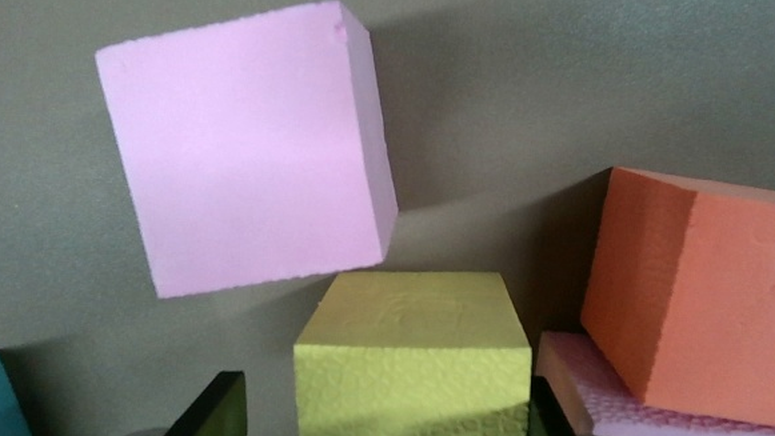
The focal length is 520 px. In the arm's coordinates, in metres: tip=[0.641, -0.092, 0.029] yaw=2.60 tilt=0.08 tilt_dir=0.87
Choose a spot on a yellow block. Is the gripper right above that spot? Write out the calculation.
Yellow block: pixel (414, 398)
Going straight down, the gripper lands at: (382, 406)
Offset right in the image ≈ 0.011 m
Offset up in the image ≈ 0.021 m
Image right, in the arm's axes = (cos(yaw), sin(yaw)) = (cos(2.60), sin(2.60)) = (-0.857, 0.516)
Image up, in the arm's axes = (-sin(yaw), cos(yaw)) = (-0.516, -0.857)
Move = offset right × image right + offset up × image up = 0.011 × (-0.857, 0.516) + 0.021 × (-0.516, -0.857) = (-0.020, -0.012) m
New position = tip + move = (0.641, -0.092) + (-0.020, -0.012) = (0.621, -0.104) m
Distance to move = √((-0.020)² + (-0.012)²) = 0.023 m
Lined up (within 0.02 m)? 0.023 ≥ 0.02, so no
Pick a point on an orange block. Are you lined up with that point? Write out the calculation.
Orange block: pixel (711, 300)
Going straight down, the gripper lands at: (382, 406)
Offset right in the image ≈ 0.088 m
Offset up in the image ≈ 0.042 m
Image right, in the arm's axes = (cos(yaw), sin(yaw)) = (cos(2.60), sin(2.60)) = (-0.857, 0.516)
Image up, in the arm's axes = (-sin(yaw), cos(yaw)) = (-0.516, -0.857)
Move = offset right × image right + offset up × image up = 0.088 × (-0.857, 0.516) + 0.042 × (-0.516, -0.857) = (-0.097, 0.009) m
New position = tip + move = (0.641, -0.092) + (-0.097, 0.009) = (0.544, -0.083) m
Distance to move = √((-0.097)² + 0.009²) = 0.097 m
Lined up (within 0.02 m)? 0.097 ≥ 0.02, so no
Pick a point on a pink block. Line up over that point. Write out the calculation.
Pink block: pixel (244, 146)
Going straight down, the gripper lands at: (382, 406)
Offset right in the image ≈ -0.029 m
Offset up in the image ≈ 0.084 m
Image right, in the arm's axes = (cos(yaw), sin(yaw)) = (cos(2.60), sin(2.60)) = (-0.857, 0.516)
Image up, in the arm's axes = (-sin(yaw), cos(yaw)) = (-0.516, -0.857)
Move = offset right × image right + offset up × image up = -0.029 × (-0.857, 0.516) + 0.084 × (-0.516, -0.857) = (-0.018, -0.087) m
New position = tip + move = (0.641, -0.092) + (-0.018, -0.087) = (0.623, -0.179) m
Distance to move = √((-0.018)² + (-0.087)²) = 0.089 m
Already lined up (within 0.02 m)? 0.089 ≥ 0.02, so no
